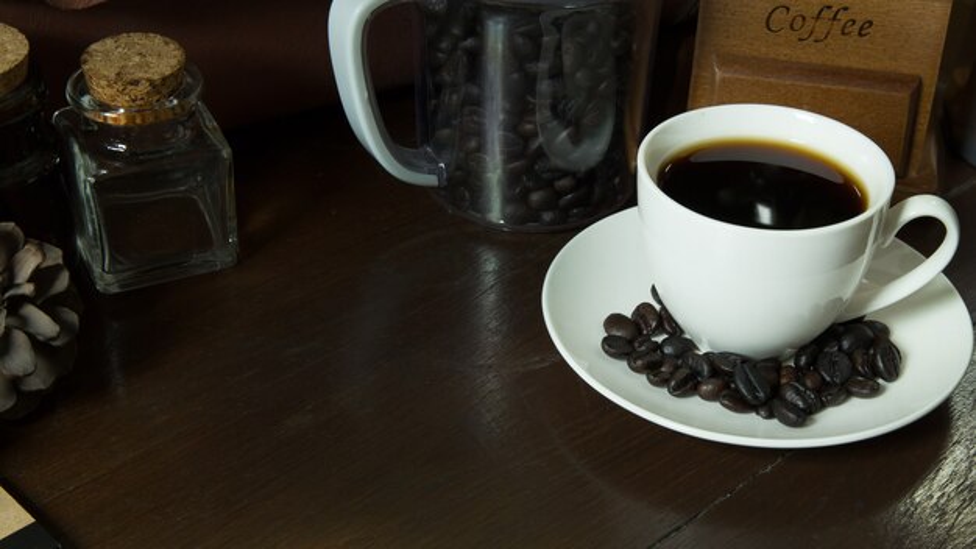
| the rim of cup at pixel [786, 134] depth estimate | 68.0 centimetres |
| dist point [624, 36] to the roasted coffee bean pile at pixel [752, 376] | 14.5 centimetres |
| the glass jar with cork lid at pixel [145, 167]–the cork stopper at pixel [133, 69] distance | 4.3 centimetres |
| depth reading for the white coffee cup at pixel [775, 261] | 62.0 centimetres |
